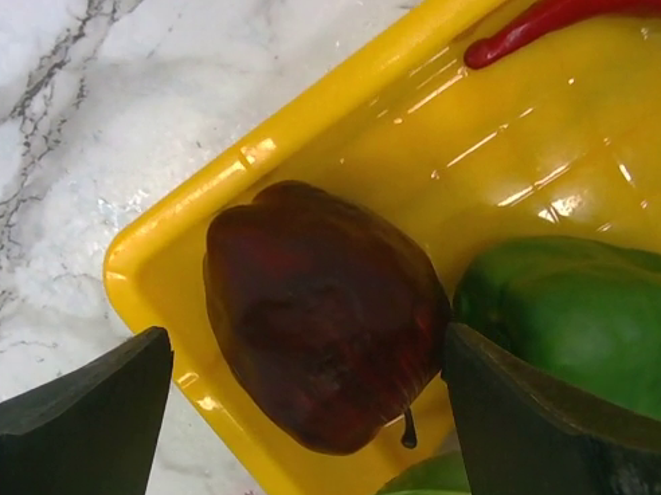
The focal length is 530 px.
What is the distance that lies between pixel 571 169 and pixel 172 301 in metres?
0.148

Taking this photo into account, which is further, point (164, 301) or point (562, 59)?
point (562, 59)

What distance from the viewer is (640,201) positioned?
7.62 inches

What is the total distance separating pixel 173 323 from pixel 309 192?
58 millimetres

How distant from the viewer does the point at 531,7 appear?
0.172 meters

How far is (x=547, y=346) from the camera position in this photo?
14.0 cm

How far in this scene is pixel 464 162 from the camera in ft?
0.644

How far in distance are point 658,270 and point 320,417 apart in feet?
0.394

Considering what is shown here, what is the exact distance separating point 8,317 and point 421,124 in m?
0.198

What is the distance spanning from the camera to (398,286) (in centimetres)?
14.2

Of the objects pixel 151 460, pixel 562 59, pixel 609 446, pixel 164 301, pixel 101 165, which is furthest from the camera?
pixel 101 165

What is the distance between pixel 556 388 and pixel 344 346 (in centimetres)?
5.7

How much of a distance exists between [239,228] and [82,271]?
0.110 m

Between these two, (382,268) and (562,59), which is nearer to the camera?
(382,268)

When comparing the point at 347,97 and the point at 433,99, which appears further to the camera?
the point at 433,99

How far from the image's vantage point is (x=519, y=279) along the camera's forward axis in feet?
0.526

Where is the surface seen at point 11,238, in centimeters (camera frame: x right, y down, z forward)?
(-13.7, -0.4, 22.5)

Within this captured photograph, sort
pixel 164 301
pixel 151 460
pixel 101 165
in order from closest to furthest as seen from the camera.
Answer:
1. pixel 151 460
2. pixel 164 301
3. pixel 101 165

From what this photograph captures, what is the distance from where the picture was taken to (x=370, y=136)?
19.6 cm

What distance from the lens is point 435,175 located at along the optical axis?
0.651ft

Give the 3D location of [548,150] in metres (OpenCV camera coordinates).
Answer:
(0.079, -0.035, 0.193)

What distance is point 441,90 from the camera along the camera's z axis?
191 mm

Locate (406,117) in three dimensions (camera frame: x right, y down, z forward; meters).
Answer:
(0.028, -0.047, 0.194)
